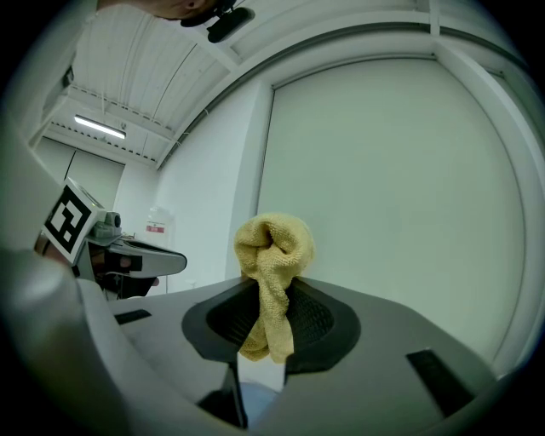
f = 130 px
Tell me how far into the scene the spot at pixel (165, 131) sits, measured from the camera. Measure in centimetres. Round it. Say it as you would aloud.
Answer: One hundred sixty centimetres
Is the spot at pixel (332, 149) in excess of 34 centimetres from the lens?
Answer: Yes
Looking at this photo, is the spot at pixel (195, 174) or the spot at pixel (164, 256) farther from where the picture was taken?
Answer: The spot at pixel (195, 174)
Find the difference in distance from the camera, the spot at pixel (169, 182) versus the spot at pixel (317, 252). Measure in centimetres. Round it. Say it as you would aloud.
Answer: One hundred centimetres
Camera distance of the spot at pixel (373, 162)? Measure in centimetres. Round it. Say it as you would aloud.
Answer: Forty-seven centimetres
